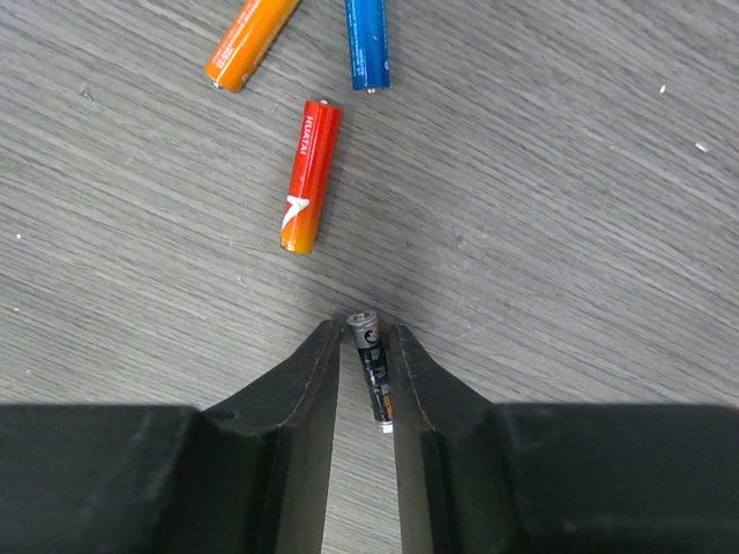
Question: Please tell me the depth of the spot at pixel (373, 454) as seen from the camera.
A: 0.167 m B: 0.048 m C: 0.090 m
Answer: A

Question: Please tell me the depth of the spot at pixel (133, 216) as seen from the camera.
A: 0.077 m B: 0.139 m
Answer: B

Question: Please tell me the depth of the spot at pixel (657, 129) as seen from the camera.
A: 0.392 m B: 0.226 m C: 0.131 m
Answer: C

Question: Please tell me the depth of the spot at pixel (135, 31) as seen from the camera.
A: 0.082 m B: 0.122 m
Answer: B

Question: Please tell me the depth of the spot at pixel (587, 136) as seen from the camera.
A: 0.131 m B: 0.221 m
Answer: A

